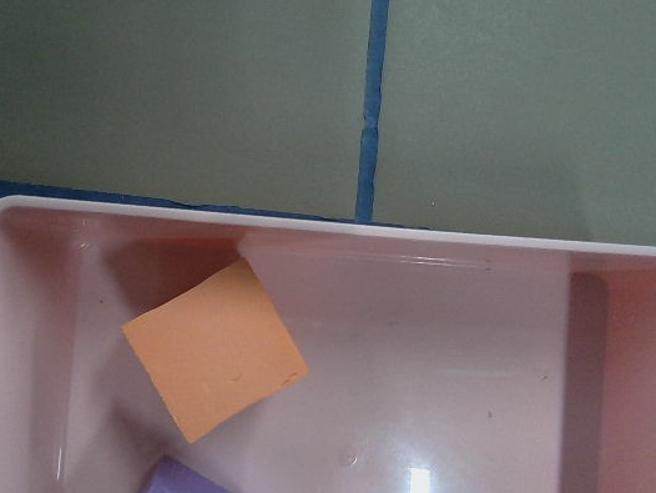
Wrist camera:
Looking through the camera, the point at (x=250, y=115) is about 0.327 m away.
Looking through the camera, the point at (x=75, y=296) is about 0.305 m away.
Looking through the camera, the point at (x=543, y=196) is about 0.351 m away.
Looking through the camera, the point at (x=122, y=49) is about 0.317 m away.
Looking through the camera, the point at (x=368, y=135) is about 0.337 m away.
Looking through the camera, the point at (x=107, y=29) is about 0.316 m away.
